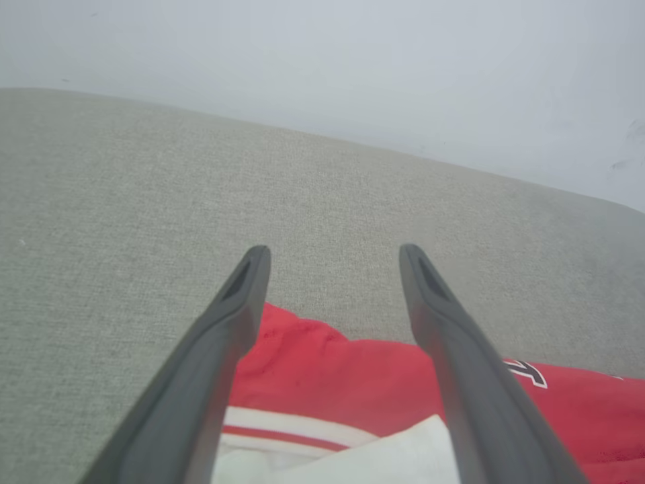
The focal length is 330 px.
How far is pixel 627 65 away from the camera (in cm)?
53.9

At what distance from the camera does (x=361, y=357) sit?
0.200 meters

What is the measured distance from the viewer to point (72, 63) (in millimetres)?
539

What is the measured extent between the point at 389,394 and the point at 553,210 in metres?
0.394

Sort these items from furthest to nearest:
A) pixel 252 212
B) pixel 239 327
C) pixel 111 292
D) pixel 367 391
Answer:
pixel 252 212 > pixel 111 292 > pixel 367 391 > pixel 239 327

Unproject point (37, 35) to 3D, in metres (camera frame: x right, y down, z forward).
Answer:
(-0.445, -0.321, 0.510)

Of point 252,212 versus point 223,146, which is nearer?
point 252,212

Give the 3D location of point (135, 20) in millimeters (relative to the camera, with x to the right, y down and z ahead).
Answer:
(-284, -336, 498)

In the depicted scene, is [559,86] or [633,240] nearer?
[633,240]

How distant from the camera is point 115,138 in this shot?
342 mm

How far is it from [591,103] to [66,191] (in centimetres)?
82.9

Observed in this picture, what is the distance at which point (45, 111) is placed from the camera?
0.360m

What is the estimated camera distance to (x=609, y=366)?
0.259 metres

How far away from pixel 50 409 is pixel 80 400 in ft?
0.043

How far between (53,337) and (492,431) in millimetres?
229

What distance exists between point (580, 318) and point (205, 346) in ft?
1.141

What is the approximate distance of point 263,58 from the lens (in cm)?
53.5

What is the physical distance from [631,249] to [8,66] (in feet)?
3.242

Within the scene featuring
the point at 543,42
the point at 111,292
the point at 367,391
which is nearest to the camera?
the point at 367,391

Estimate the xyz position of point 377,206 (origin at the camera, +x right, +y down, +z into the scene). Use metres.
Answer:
(0.058, -0.038, 0.343)

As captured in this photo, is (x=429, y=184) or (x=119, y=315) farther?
(x=429, y=184)

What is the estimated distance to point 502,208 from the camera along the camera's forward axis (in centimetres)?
40.0

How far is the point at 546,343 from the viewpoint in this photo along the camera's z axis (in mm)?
262
